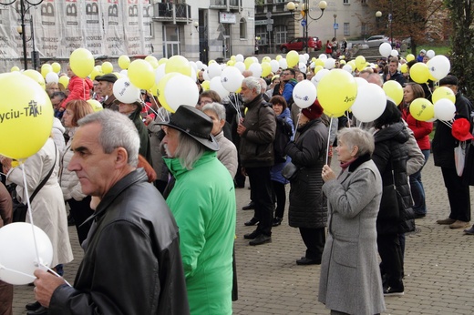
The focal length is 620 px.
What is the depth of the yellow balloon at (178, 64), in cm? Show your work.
Edges: (165, 67), (191, 67)
Physical size: about 33.6 cm
Apparent size = 191 - 165 = 26 px
Depth = focal length * physical size / apparent size = 620 * 33.6 / 26 = 801.2 cm
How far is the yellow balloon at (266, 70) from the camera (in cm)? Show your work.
Edges: (265, 62), (265, 77)
Physical size: about 36.1 cm
Apparent size = 77 - 62 = 15 px
Depth = focal length * physical size / apparent size = 620 * 36.1 / 15 = 1492.1 cm
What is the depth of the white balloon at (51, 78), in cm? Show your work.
Edges: (45, 77), (58, 77)
Physical size: about 26.9 cm
Apparent size = 58 - 45 = 13 px
Depth = focal length * physical size / apparent size = 620 * 26.9 / 13 = 1282.9 cm
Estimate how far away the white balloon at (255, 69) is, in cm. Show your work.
Edges: (256, 62), (256, 77)
Physical size: about 30.4 cm
Apparent size = 77 - 62 = 15 px
Depth = focal length * physical size / apparent size = 620 * 30.4 / 15 = 1256.5 cm
